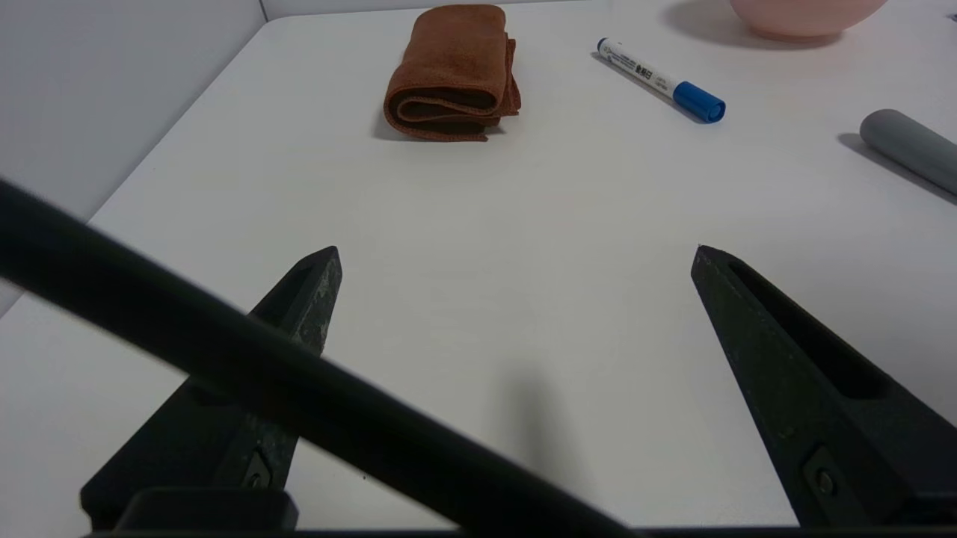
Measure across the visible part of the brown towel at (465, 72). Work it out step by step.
True span ≈ 8.1 cm
Endpoints: (393, 74), (510, 71)
Span in pixels = √((510 − 393)² + (74 − 71)²) = 117 px
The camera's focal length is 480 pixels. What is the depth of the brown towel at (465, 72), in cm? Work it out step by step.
Distance = focal length × true span / span in pixels = 480 × 8.1 / 117 = 33.2 cm
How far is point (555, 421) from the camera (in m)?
0.19
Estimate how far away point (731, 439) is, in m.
0.18
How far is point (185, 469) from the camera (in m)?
0.06
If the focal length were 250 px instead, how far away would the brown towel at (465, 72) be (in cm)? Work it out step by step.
Distance = focal length × true span / span in pixels = 250 × 8.1 / 117 = 17.3 cm
